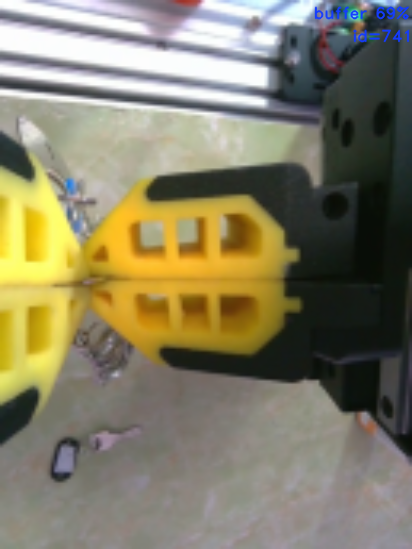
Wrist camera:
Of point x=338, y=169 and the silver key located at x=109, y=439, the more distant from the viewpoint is the silver key located at x=109, y=439.
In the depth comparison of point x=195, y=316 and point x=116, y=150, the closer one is point x=195, y=316.
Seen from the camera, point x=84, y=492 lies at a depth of 0.360 m.
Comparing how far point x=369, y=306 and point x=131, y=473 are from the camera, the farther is point x=131, y=473.
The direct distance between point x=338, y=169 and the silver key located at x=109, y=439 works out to 0.361 m.
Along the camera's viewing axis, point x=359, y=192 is 0.081 m out.
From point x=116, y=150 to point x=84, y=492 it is 0.359 m.
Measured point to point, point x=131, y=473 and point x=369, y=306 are 0.386 m apart.
